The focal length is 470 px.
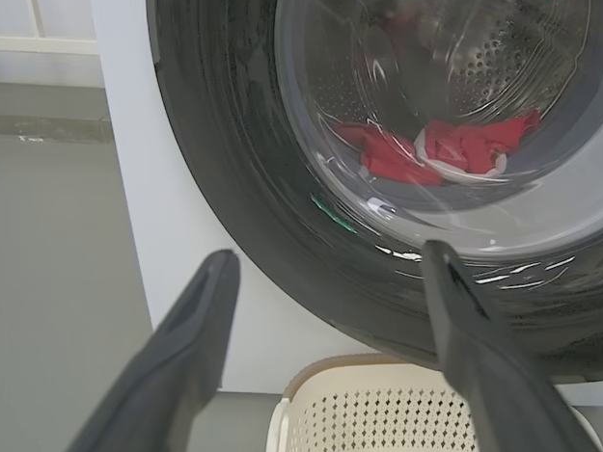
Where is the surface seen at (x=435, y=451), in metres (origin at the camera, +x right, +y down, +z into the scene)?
(0.150, 0.252, 0.550)

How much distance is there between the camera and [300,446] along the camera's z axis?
1.643 feet

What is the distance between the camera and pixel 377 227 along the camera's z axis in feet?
1.394

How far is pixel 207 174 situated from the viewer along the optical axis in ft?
1.240

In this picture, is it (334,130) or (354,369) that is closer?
(334,130)

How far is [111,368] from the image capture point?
63.6 cm

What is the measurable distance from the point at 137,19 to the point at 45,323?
0.506 m

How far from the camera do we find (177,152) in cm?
41.5

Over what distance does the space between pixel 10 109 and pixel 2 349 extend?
0.664 meters

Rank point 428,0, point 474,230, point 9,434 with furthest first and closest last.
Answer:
point 9,434 → point 474,230 → point 428,0

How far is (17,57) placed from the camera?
3.660 ft

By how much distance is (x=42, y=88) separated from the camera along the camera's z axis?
116.7 centimetres

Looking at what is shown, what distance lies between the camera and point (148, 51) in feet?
1.188

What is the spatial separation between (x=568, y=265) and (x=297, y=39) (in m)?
0.301

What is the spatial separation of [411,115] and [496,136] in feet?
0.281

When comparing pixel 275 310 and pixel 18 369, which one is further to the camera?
pixel 18 369

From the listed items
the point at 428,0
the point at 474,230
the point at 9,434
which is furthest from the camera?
the point at 9,434

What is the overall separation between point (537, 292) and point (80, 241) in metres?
0.720

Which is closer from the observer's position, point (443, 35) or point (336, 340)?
point (443, 35)

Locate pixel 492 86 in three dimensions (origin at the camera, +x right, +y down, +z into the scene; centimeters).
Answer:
(17.5, -12.8, 41.4)

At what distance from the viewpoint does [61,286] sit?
75.5 centimetres

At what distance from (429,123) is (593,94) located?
5.63 inches

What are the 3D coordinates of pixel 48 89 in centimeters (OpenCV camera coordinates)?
(-61.3, -33.3, 116.5)
